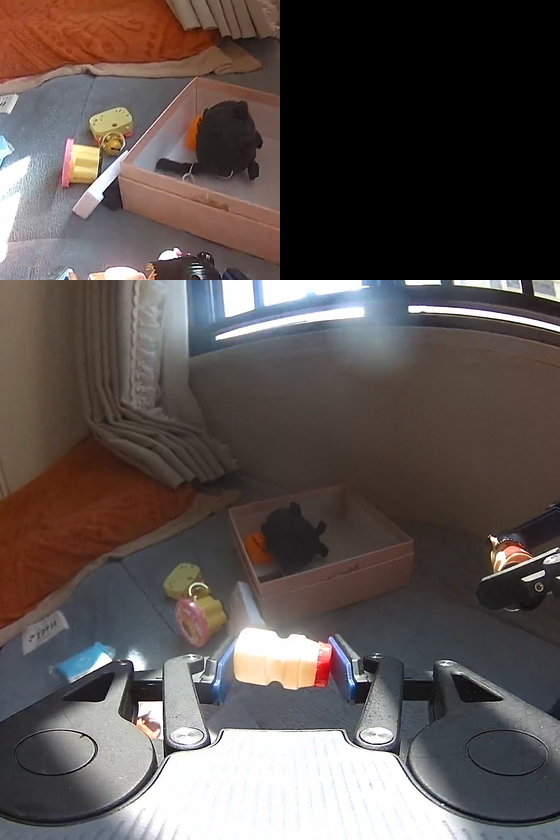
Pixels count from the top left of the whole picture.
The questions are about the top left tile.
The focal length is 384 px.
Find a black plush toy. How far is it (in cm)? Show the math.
Pixel: (226, 140)
Opposite edges: (208, 176), (210, 106)
Size in the image = sqrt((210 - 208)^2 + (176 - 106)^2) = 70 px
Physical size ≈ 8.2 cm
Depth = focal length * physical size / size in the image = 384 * 8.2 / 70 = 45.0 cm
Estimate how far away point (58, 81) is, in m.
0.638
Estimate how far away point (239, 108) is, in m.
0.416
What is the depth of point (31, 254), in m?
0.379
